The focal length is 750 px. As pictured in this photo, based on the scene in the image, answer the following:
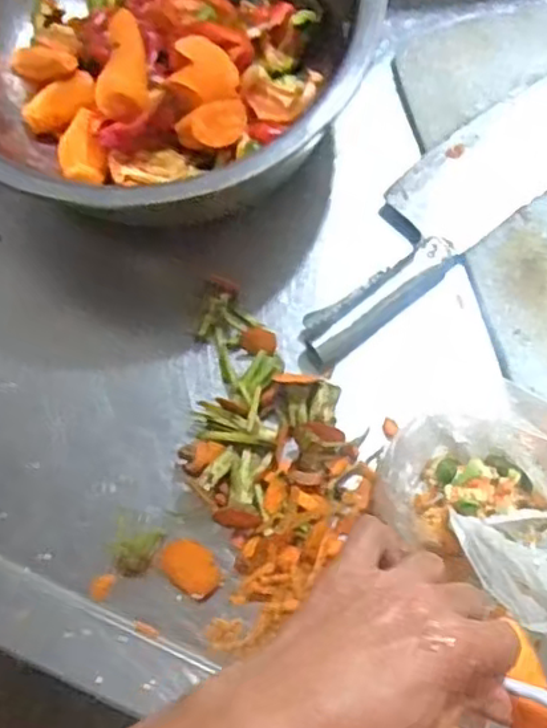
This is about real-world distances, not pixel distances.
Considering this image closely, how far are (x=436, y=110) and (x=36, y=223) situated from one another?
1.108ft

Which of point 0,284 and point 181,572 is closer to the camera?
point 181,572

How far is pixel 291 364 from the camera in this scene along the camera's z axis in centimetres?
59.7

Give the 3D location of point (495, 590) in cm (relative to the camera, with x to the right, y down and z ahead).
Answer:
(15.5, 15.9, 49.1)

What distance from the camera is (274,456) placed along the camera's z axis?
561 mm

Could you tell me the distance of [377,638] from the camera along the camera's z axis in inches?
11.46

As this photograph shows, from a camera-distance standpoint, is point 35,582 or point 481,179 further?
point 481,179

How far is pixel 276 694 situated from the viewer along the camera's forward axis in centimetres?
28.1

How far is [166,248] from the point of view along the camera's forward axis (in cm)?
67.4

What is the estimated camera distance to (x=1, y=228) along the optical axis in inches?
26.24

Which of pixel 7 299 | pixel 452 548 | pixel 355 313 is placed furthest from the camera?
pixel 7 299

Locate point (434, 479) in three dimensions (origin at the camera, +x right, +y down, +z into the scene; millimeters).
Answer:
(118, 85, 534)

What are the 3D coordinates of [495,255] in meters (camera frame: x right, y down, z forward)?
(0.179, -0.084, 0.602)

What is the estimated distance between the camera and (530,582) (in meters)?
0.49

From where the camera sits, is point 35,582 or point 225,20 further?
point 225,20

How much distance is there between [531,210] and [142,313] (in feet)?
1.09

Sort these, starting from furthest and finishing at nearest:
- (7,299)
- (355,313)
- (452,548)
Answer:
(7,299) → (355,313) → (452,548)

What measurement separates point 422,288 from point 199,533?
25.7 cm

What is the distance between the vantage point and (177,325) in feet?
2.21

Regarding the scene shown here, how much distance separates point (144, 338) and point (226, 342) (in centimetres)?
9.6

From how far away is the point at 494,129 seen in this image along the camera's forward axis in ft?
2.11

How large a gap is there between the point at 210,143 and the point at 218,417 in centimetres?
21.4

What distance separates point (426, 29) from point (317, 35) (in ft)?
0.32
